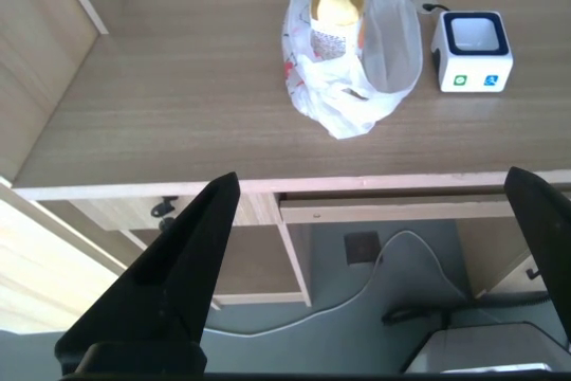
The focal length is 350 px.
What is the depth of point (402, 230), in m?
1.164
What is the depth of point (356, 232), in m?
1.162
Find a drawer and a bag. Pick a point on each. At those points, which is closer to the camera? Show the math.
Drawer: at (116, 213), depth: about 51.2 cm
Bag: at (325, 83), depth: about 37.3 cm
Depths: 37.3 < 51.2
Closer: bag
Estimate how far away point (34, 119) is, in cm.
47.2
